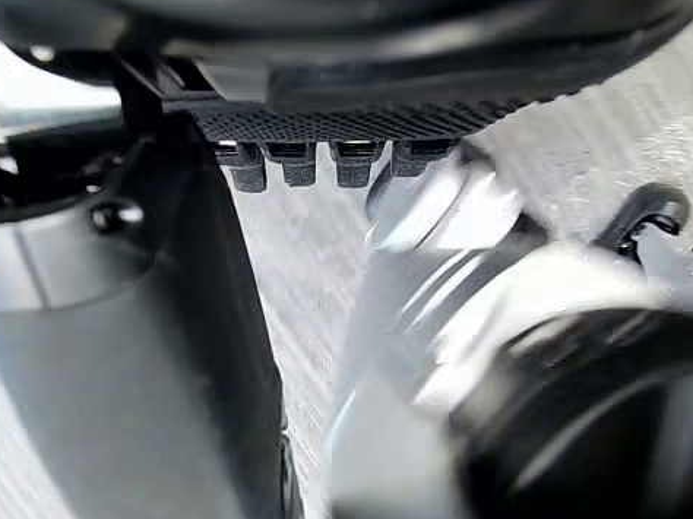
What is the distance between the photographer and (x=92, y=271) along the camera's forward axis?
0.044 metres

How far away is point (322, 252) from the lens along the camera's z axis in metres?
0.626

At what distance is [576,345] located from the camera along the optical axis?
139 millimetres

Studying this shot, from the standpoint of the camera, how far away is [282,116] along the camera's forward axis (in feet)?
0.227

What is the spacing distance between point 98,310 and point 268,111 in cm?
3.6

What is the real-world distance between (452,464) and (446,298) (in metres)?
0.079

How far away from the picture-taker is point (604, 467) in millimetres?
101

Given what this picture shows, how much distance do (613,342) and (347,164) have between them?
3.59 inches

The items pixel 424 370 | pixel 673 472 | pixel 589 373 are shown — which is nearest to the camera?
pixel 673 472

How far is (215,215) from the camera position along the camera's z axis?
59 mm

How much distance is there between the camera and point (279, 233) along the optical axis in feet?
2.076

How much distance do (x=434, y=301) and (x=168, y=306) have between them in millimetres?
158

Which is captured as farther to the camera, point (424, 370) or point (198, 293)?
point (424, 370)

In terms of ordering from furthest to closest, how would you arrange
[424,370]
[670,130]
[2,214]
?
[670,130]
[424,370]
[2,214]

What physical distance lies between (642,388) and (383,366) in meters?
0.092

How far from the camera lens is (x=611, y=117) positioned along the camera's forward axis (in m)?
0.549

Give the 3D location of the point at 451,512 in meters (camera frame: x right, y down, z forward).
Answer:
(0.027, 0.066, 0.115)

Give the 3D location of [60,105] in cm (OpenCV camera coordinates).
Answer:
(-3.2, -1.7, 4.9)

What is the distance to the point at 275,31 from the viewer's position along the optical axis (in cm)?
4.4

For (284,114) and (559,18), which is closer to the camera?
(559,18)

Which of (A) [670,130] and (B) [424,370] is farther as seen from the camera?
(A) [670,130]

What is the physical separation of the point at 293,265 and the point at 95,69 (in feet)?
1.944

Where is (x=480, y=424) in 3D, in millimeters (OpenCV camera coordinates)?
(38, 48, 130)
